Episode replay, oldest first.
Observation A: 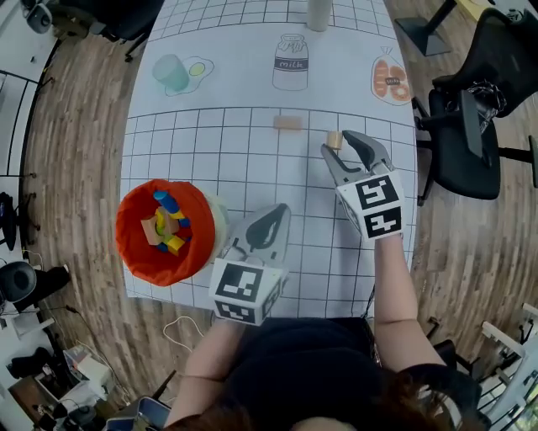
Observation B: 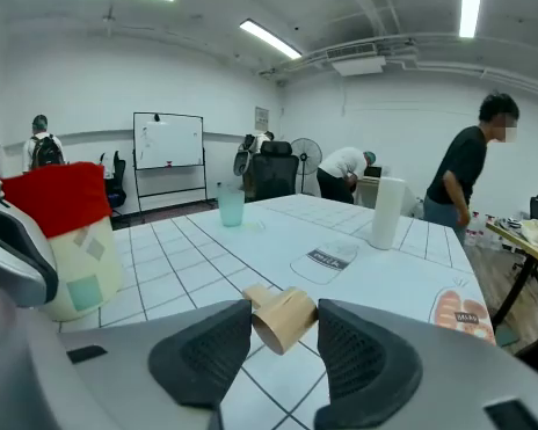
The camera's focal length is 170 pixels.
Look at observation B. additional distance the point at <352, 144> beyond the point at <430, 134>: 1.09 meters
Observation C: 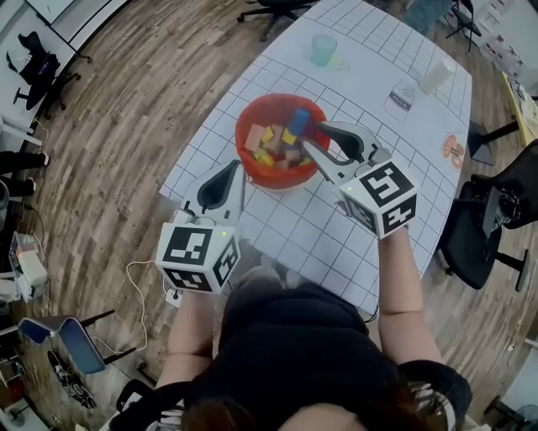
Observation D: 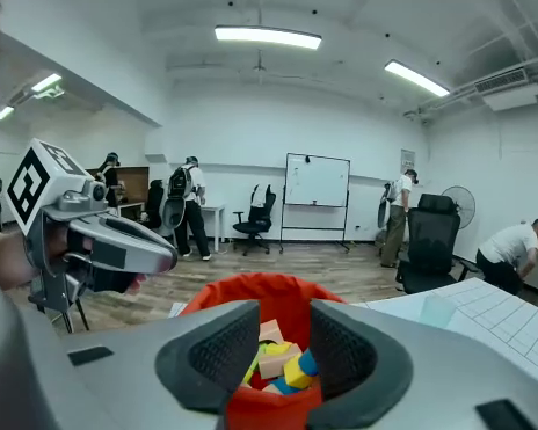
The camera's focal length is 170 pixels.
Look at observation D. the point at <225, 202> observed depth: 3.25 meters
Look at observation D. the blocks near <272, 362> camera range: 0.19 meters
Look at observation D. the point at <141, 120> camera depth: 2.46 meters
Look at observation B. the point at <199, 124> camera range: 2.96 meters
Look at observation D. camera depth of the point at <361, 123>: 3.03 meters
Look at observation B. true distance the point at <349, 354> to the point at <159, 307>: 0.25 meters
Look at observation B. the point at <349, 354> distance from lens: 0.06 meters
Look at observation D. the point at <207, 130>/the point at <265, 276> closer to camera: the point at <265, 276>
